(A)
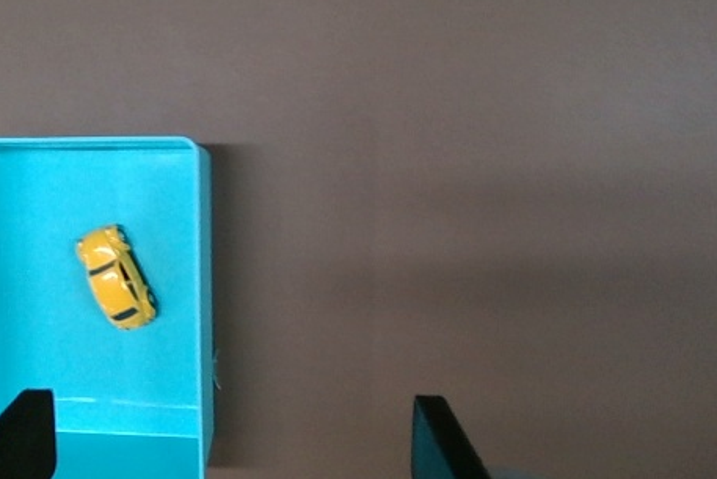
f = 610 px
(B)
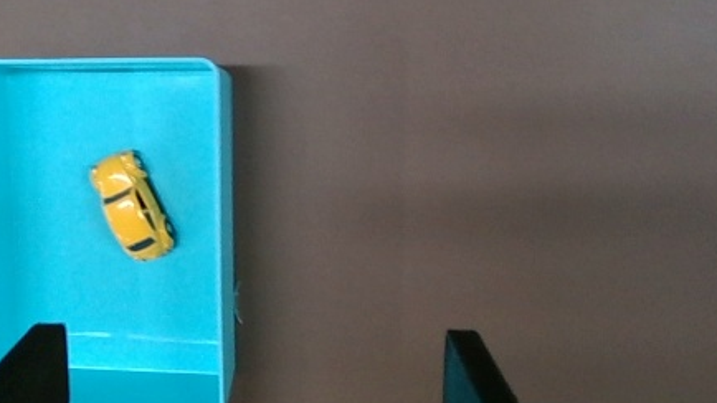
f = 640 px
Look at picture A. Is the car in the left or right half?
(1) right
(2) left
(2) left
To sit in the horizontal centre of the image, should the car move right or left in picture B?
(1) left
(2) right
(2) right
